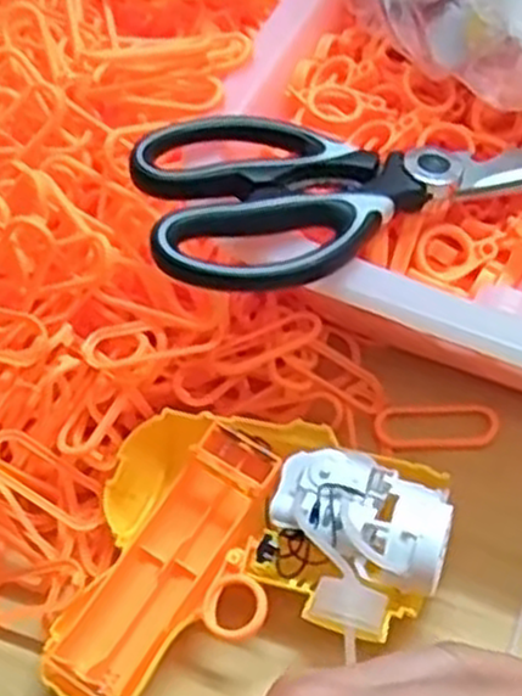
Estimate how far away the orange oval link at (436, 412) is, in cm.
40.1
